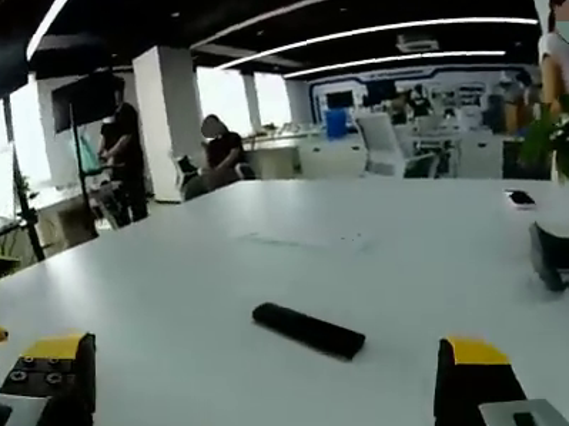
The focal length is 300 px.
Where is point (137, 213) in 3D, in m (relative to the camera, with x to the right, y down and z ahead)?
(-1.270, 0.013, 2.393)

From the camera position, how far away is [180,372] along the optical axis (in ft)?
0.94

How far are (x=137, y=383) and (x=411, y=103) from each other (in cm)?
553.6

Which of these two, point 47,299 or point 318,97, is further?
point 318,97

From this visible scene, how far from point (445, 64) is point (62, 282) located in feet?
20.56

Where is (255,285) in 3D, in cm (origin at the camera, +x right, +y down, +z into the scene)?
(-4.4, 11.6, 46.6)

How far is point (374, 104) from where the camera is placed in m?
5.05

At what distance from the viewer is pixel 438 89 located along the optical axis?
4572 millimetres

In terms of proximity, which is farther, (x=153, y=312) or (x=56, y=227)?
(x=56, y=227)

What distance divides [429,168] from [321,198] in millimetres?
2079

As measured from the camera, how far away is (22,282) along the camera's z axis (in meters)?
0.49

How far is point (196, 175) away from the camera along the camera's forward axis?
2.89 meters

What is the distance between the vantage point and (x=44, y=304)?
41.4 cm

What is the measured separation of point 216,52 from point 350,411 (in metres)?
5.23

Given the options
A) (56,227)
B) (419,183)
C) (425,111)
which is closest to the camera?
(419,183)

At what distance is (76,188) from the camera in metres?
2.21

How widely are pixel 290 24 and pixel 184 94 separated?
6.065 feet

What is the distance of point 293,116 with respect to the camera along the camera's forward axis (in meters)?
5.29

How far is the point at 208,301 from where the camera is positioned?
431 millimetres

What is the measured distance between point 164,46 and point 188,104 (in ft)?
3.08

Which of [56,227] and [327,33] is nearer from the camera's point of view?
[56,227]

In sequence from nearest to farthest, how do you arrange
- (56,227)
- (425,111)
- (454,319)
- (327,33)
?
(454,319), (56,227), (327,33), (425,111)

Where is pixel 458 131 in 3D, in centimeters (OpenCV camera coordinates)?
(161.2, -71.4, 235.9)
